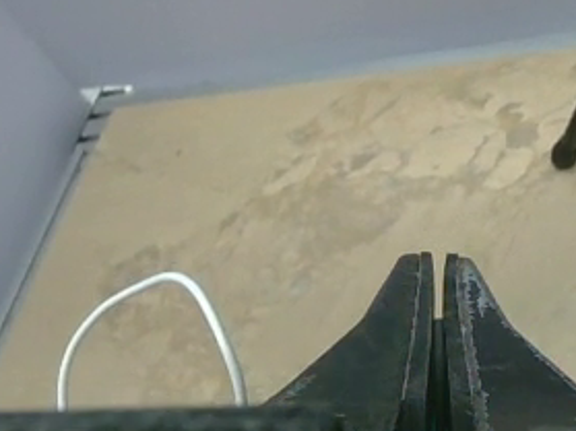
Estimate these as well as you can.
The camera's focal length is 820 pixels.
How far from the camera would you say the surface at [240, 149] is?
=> about 698 millimetres
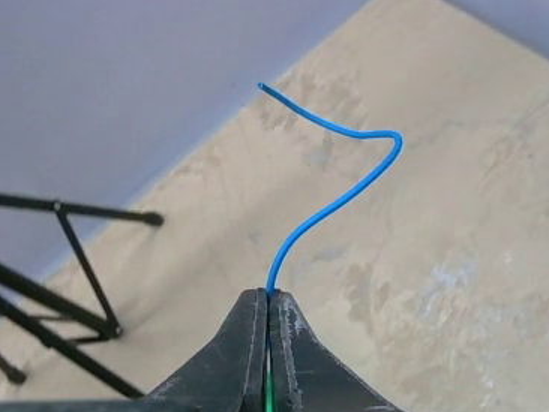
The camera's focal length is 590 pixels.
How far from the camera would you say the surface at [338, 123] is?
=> about 658 millimetres
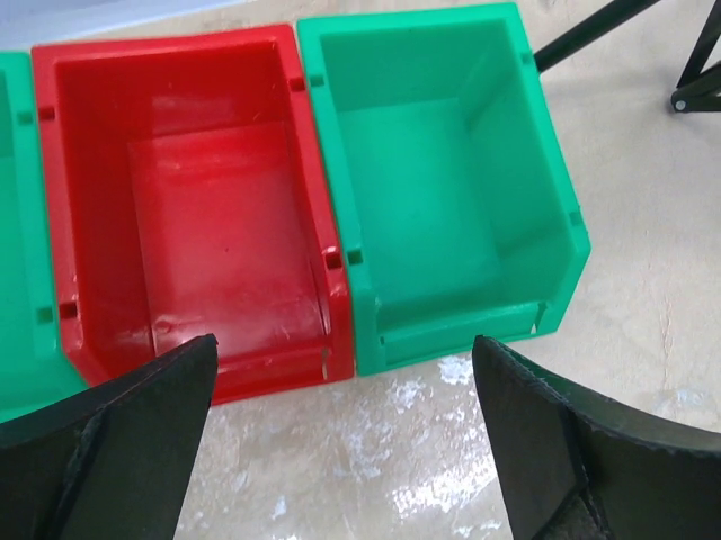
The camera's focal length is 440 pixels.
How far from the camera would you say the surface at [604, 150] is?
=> about 313 millimetres
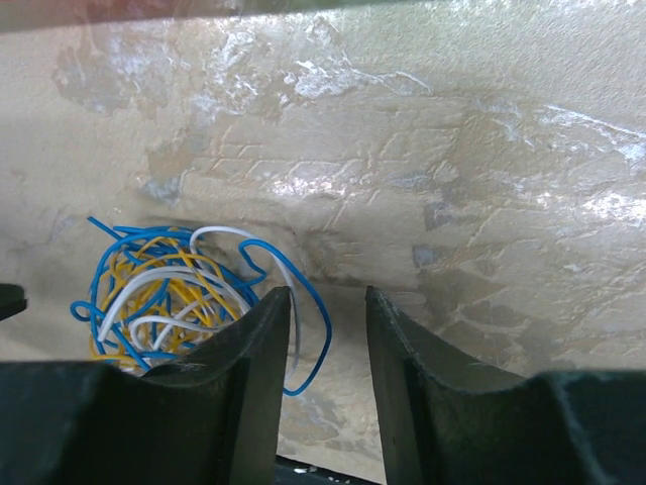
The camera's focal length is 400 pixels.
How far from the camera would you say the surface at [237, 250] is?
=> about 166 millimetres
